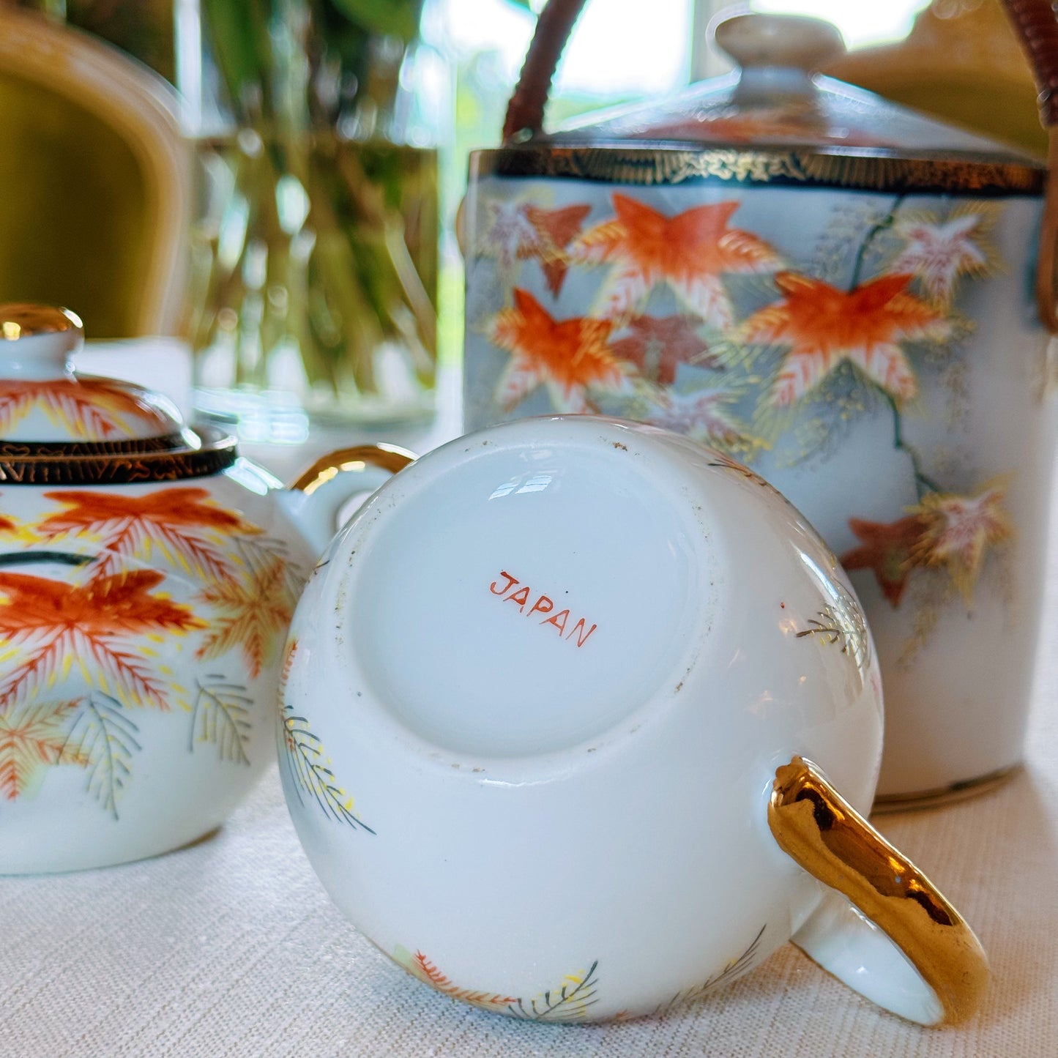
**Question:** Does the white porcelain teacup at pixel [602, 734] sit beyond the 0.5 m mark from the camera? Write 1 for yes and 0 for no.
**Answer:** 0

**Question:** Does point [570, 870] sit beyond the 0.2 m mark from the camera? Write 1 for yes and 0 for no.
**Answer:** 1

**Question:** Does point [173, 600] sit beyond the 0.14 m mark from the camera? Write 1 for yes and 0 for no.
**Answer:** 1

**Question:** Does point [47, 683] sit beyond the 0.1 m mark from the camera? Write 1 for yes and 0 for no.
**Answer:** 1

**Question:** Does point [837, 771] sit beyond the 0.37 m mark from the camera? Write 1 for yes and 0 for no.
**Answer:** 0

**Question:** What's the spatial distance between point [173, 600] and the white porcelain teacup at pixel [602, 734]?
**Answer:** 8.5 cm

